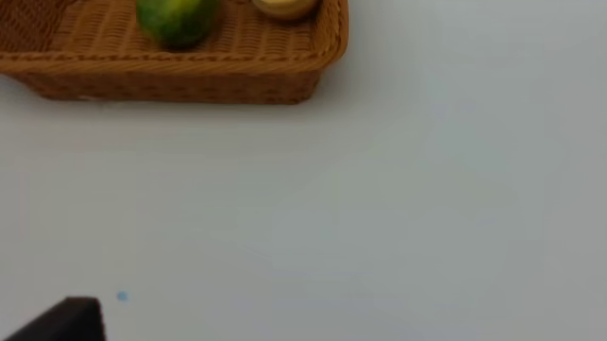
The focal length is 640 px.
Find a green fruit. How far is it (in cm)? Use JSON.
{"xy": [178, 3], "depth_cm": 53.6}
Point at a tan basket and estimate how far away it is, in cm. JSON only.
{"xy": [74, 44], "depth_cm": 57.9}
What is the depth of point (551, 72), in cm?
56.8
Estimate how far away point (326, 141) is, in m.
0.508
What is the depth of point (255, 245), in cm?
44.0
